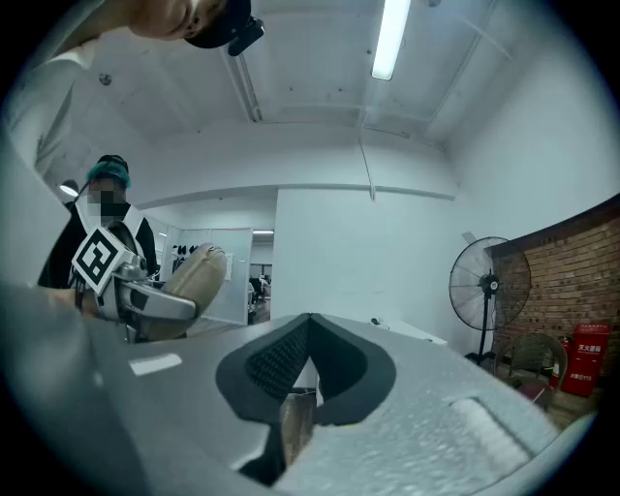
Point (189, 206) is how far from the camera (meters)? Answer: ~3.54m
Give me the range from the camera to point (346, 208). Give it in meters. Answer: ~1.39m
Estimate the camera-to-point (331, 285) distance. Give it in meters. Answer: ~1.25m
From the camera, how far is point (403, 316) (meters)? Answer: ~1.15m
